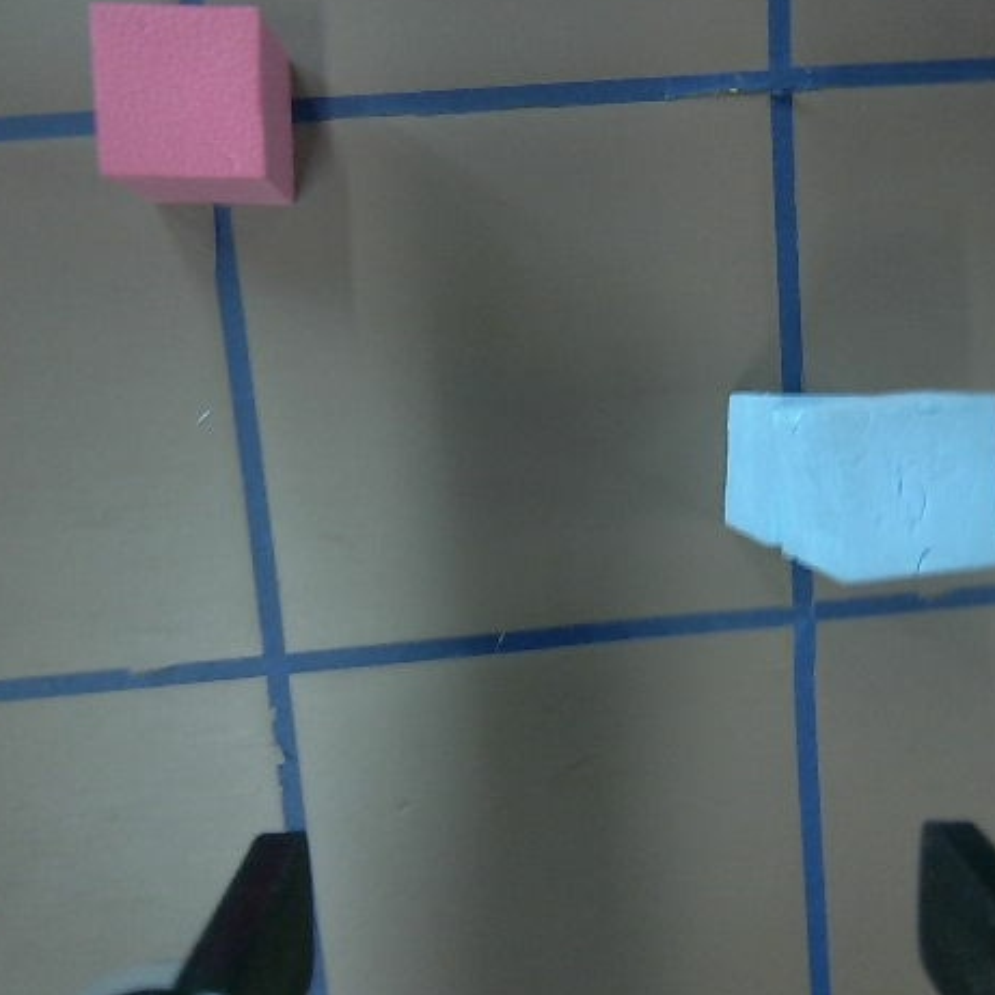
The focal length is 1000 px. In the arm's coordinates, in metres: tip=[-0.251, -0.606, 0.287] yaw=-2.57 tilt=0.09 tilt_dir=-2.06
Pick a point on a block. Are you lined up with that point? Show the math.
Block: at (191, 80)
Where the gripper would land: (514, 573)
Gap right in the picture: about -0.115 m
Gap up in the picture: about 0.192 m
Picture right, in the arm's axes = (cos(yaw), sin(yaw)) = (cos(-2.57), sin(-2.57)) = (-0.841, -0.541)
Picture up, in the arm's axes = (-sin(yaw), cos(yaw)) = (0.541, -0.841)
Move = gap right * picture right + gap up * picture up = -0.115 * (-0.841, -0.541) + 0.192 * (0.541, -0.841) = (0.201, -0.099) m
Target = tip + move = (-0.251, -0.606) + (0.201, -0.099) = (-0.050, -0.705) m
Length of the move = sqrt(0.201^2 + (-0.099)^2) = 0.224 m
Lined up (within 0.02 m)? 0.224 >= 0.02, so no
